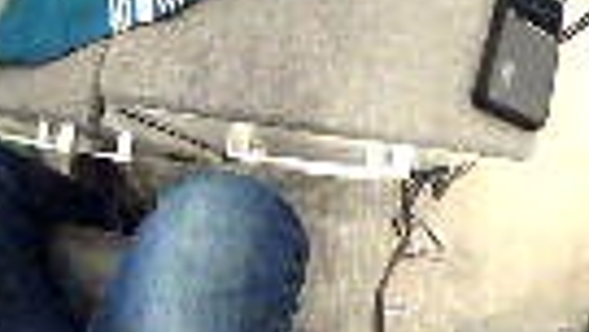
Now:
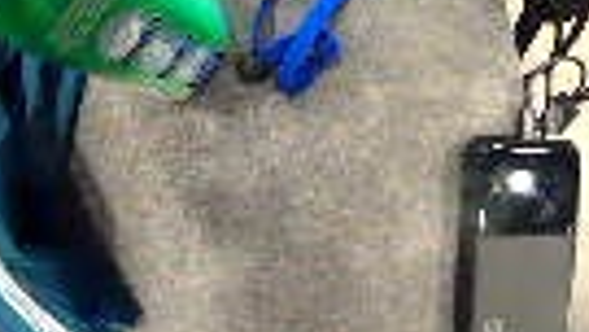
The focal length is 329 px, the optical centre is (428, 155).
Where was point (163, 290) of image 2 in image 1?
out of view
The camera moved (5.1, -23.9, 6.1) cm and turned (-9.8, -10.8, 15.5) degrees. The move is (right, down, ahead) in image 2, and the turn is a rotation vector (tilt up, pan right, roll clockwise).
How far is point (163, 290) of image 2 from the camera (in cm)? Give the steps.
In image 1: out of view, so can't triangulate
Estimated depth ≈ 16.9 cm
